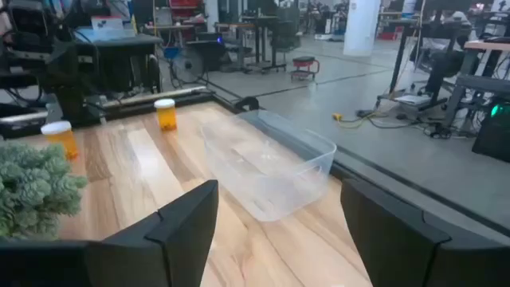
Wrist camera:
**Should the hand be moved left or right to match up with the plant?**
left

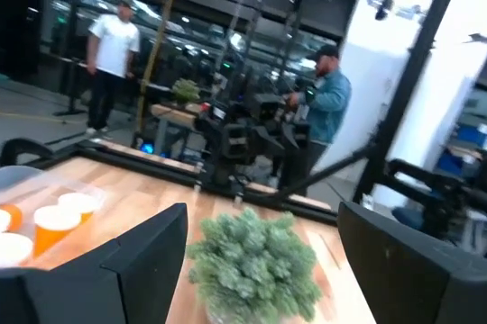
**Should the hand be moved left or right to match up with the white cap near x=1, y=250?**
left

